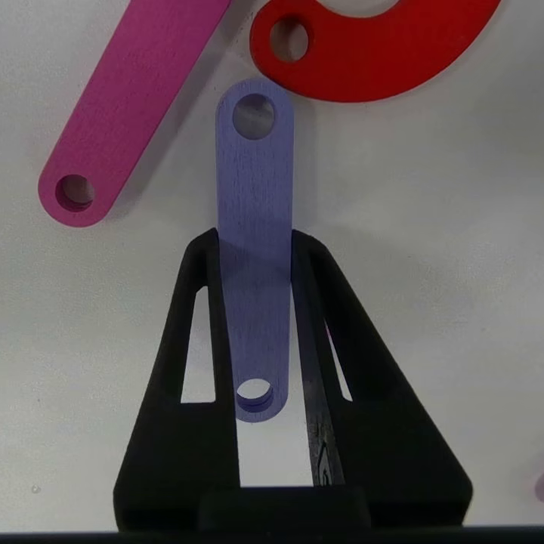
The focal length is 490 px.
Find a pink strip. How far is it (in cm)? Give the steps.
Position in the image: (167, 27)
Opposite edges: (91, 79), (160, 119)
Size in pixels = sqrt((160 - 91)^2 + (119 - 79)^2) = 80 px
Physical size: about 1.8 cm
Distance = focal length * physical size / size in pixels = 490 * 1.8 / 80 = 11.0 cm
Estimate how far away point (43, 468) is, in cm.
15.4
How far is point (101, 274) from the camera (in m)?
0.132
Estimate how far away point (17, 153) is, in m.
0.119
